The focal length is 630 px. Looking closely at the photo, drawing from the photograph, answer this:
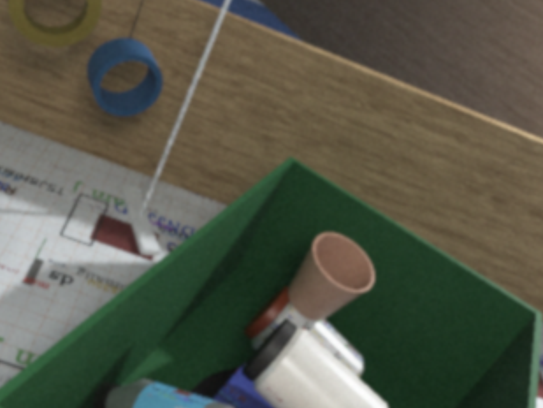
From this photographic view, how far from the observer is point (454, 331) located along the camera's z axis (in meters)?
0.95

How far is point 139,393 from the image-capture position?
57.6 centimetres

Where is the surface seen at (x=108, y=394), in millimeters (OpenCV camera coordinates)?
(-152, 175, 598)

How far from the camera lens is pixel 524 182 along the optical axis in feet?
3.81

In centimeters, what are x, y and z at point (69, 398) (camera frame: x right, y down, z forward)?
(-19.5, 18.5, 61.8)

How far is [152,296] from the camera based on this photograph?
671 mm

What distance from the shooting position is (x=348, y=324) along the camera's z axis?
1.02 m

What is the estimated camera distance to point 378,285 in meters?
0.97

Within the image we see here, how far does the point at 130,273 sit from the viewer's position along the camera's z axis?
3.091 feet

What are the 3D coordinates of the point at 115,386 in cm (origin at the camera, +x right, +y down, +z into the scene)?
(-14.8, 16.9, 60.6)

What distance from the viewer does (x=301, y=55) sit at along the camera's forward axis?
3.371ft

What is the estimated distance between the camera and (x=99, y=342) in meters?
0.60
